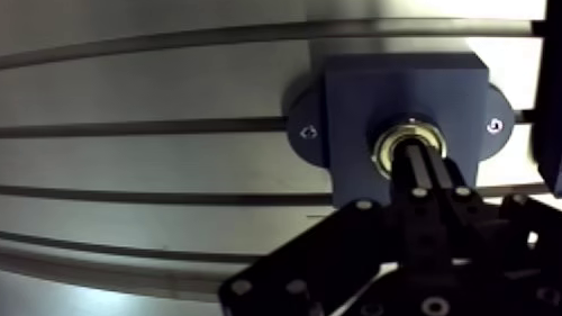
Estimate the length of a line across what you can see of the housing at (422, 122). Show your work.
Actual span ≈ 11.8 cm
Edges: (288, 136), (514, 113)
Span in the image = sqrt((514 - 288)^2 + (136 - 113)^2) = 227 px
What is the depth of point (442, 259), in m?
0.098
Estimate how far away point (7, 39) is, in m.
0.204
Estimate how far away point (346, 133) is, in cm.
20.1
